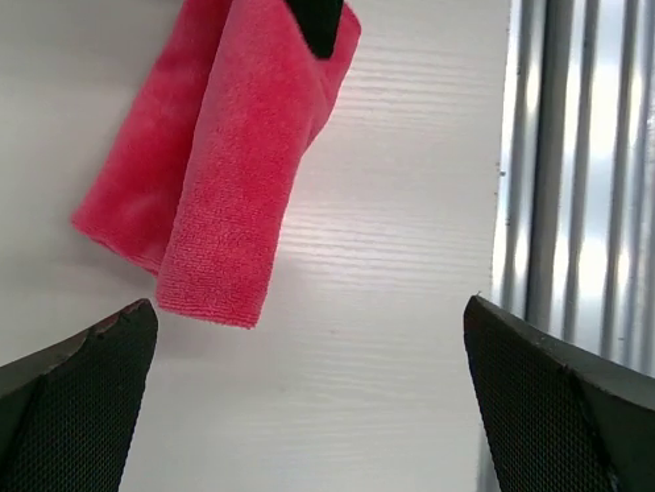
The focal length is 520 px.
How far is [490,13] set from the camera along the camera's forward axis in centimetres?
32.2

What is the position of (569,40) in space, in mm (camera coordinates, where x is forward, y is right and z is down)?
(337, 158, -134)

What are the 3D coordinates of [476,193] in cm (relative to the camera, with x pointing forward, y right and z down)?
(32.2, 9.2, -3.3)

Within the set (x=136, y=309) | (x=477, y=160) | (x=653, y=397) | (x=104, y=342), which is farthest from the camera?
(x=477, y=160)

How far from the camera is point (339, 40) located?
243mm

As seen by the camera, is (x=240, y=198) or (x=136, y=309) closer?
(x=136, y=309)

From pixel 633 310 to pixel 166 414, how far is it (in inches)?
12.11

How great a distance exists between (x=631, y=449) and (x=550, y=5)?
33.7cm

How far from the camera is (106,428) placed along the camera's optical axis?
114 mm

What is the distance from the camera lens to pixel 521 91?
332 mm

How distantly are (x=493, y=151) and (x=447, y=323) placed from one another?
0.366 ft

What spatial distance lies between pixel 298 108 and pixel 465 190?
149 millimetres

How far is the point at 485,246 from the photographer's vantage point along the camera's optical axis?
12.78 inches

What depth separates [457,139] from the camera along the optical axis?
1.043ft

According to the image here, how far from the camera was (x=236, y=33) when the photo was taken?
0.203 metres

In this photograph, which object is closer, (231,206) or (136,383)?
(136,383)

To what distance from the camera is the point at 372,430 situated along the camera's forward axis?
1.012 ft

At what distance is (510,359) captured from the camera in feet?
0.390

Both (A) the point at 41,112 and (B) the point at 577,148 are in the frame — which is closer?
(A) the point at 41,112

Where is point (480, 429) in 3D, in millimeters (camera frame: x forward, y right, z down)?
(327, 97, 116)

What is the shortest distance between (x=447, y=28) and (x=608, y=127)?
0.424 ft

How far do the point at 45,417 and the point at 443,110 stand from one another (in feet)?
0.919

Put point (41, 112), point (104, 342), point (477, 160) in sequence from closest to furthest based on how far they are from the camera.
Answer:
1. point (104, 342)
2. point (41, 112)
3. point (477, 160)
